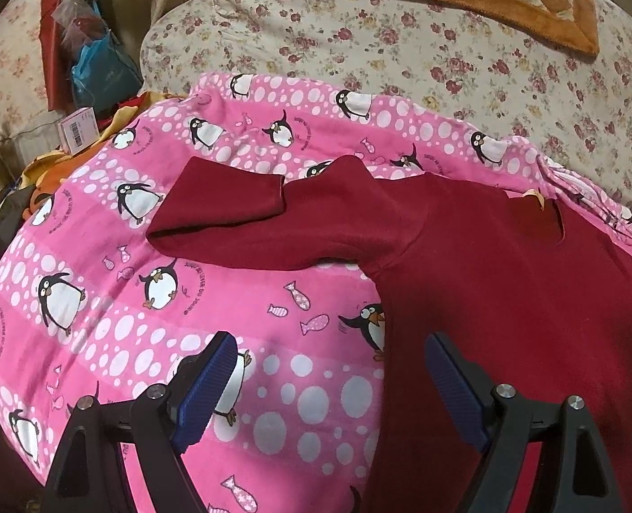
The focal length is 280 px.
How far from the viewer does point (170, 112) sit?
30.5 centimetres

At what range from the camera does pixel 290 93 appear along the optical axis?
356mm

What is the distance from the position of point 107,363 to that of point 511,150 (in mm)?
483

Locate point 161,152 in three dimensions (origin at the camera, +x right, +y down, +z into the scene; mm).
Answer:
(-194, -130, 289)

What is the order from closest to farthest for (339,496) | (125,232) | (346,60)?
(339,496) < (125,232) < (346,60)

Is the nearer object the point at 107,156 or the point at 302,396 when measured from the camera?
the point at 302,396

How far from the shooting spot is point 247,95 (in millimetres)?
372

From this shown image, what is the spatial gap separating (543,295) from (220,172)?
34.7 centimetres

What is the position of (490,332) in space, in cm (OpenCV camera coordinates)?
(11.6, 5.1, 15.3)

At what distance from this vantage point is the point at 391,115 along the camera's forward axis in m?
0.324

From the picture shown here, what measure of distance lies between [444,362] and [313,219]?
0.170 meters

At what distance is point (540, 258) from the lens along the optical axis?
0.211m

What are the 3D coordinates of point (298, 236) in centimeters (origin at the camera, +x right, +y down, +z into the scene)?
(-1.4, -1.6, 21.3)

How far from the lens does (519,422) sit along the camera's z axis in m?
0.049

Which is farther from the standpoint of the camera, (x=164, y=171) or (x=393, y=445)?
(x=164, y=171)

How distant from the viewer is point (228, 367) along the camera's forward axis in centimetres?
10.2

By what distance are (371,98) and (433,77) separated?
111 millimetres

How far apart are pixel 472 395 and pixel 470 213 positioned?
23.6 cm

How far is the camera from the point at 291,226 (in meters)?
0.237

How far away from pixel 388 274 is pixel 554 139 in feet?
1.183

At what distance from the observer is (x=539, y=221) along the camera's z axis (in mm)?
258

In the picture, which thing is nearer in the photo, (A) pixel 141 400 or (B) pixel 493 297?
(A) pixel 141 400

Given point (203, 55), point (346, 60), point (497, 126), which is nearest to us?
point (497, 126)
